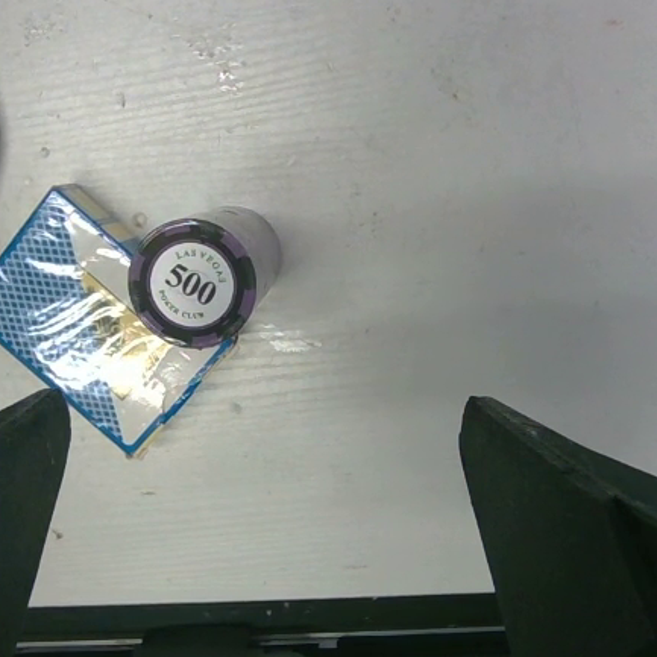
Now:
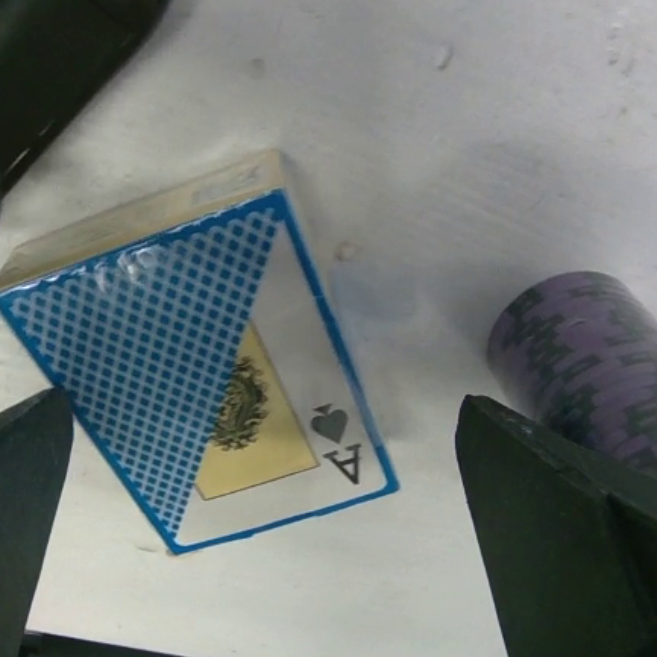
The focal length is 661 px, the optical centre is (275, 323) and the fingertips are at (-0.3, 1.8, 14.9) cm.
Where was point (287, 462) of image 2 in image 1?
[151, 351]
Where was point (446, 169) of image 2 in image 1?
[160, 153]
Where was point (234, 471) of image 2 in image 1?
[125, 369]
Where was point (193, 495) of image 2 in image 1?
[113, 398]
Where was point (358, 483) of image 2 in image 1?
[202, 348]
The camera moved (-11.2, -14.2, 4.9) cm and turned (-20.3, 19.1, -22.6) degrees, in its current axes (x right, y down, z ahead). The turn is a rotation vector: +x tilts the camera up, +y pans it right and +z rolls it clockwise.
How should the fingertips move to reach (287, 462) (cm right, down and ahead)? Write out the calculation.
In image 1: (151, 351)
Lens distortion: small
With the camera's turn undone = (151, 351) rotated by (20.3, -19.1, 22.6) degrees = (-66, -11)
Disparity in y = -11 - 462 = -473 px
Pixels from centre = -11 - 323 = -334 px
Depth = (focal length * move down - pixels from centre * move ahead) / disparity = (661 * (-14.2) - (-334) * 4.9) / (-473) = (-9386.2 - (-1636.6)) / (-473) = -7749.6 / (-473) = 16.4 cm
Right of the camera = (x - centre x) * depth / focal length = (287 - 275) * 16.4 / 661 = 0.3 cm
Down from the camera = (y - centre y) * depth / focal length = (462 - 323) * 16.4 / 661 = 3.4 cm
Offset = (right, down, depth) - fingertips = (0.3, 3.4, 16.4) - (-0.3, 1.8, 14.9) = (0.6, 1.6, 1.5) cm
Between the fingers? no
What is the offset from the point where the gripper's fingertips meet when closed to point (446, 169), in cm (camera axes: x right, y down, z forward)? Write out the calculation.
In image 1: (160, 153)
Lens distortion: small
With the camera's turn undone = (160, 153) rotated by (20.3, -19.1, 22.6) degrees = (23, -269)
Disparity in y = -269 - 169 = -438 px
Pixels from centre = -269 - 323 = -592 px
Depth = (focal length * move down - pixels from centre * move ahead) / disparity = (661 * (-14.2) - (-592) * 4.9) / (-438) = (-9386.2 - (-2900.8)) / (-438) = -6485.4 / (-438) = 14.8 cm
Right of the camera = (x - centre x) * depth / focal length = (446 - 275) * 14.8 / 661 = 3.8 cm
Down from the camera = (y - centre y) * depth / focal length = (169 - 323) * 14.8 / 661 = -3.4 cm
Offset = (right, down, depth) - fingertips = (3.8, -3.4, 14.8) - (-0.3, 1.8, 14.9) = (4.1, -5.2, -0.1) cm
Between the fingers? no
